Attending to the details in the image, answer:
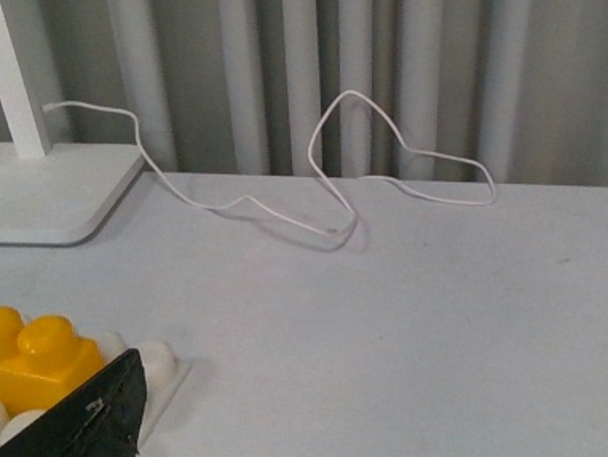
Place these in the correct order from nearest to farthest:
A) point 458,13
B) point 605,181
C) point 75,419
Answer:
point 75,419, point 458,13, point 605,181

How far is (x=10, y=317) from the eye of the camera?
334mm

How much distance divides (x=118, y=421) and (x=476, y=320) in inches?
13.86

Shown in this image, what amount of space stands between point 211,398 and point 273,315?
80mm

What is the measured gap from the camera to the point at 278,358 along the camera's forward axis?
392mm

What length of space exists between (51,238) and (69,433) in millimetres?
459

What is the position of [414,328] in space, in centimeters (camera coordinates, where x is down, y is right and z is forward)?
(6.5, 7.2, 41.0)

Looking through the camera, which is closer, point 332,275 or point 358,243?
point 332,275

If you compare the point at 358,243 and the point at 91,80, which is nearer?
the point at 358,243

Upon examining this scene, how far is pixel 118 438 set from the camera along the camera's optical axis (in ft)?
0.299

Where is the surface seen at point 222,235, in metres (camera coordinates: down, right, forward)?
(0.006, -0.065, 0.516)

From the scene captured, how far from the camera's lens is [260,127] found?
24.41 inches

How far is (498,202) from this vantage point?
0.547 m

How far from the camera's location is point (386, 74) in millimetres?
576

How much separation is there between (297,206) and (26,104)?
0.266 metres

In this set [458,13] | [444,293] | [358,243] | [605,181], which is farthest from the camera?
[605,181]

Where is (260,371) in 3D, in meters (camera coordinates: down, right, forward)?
(0.085, -0.025, 0.383)

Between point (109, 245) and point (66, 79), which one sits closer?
point (109, 245)

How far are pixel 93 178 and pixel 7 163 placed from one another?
0.325 ft

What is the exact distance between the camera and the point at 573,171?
0.620 m

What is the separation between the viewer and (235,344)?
1.329 feet

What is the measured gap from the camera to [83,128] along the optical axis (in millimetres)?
663

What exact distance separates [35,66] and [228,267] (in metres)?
0.302
